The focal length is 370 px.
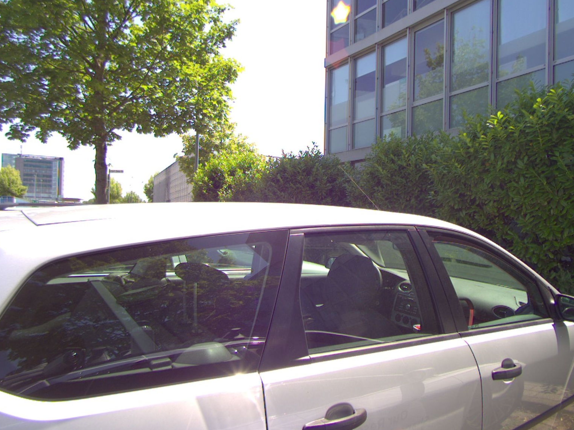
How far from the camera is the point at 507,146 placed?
4974 millimetres

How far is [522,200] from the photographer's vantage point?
15.8 feet

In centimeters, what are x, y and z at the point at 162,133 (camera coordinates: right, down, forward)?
(-394, -248, 1155)

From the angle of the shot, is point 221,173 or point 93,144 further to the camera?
point 221,173

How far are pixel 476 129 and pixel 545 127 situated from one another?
848 mm

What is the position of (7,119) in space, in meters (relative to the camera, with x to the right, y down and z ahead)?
(-6.58, -2.17, 8.44)

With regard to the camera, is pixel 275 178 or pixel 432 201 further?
pixel 275 178

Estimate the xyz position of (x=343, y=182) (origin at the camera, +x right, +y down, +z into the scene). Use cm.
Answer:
(125, -68, 817)

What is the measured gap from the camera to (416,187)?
7.00 m

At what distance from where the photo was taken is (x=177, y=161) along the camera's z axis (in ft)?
64.4

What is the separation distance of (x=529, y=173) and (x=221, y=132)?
1612 centimetres

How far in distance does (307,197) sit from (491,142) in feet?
14.6

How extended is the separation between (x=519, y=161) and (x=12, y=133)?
37.5 ft

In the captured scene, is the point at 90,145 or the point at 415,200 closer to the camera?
the point at 415,200

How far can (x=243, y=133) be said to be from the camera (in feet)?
65.5

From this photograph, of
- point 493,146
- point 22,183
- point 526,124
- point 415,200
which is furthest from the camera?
point 22,183

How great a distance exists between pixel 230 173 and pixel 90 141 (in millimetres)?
5120

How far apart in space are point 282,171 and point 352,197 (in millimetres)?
2176

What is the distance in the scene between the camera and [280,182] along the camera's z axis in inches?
365

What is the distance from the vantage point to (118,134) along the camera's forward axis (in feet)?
30.3

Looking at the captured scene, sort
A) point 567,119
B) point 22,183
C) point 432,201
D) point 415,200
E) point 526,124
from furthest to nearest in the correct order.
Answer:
1. point 22,183
2. point 415,200
3. point 432,201
4. point 526,124
5. point 567,119

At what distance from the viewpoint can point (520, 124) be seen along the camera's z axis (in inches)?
194

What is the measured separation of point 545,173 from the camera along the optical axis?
4.72 meters
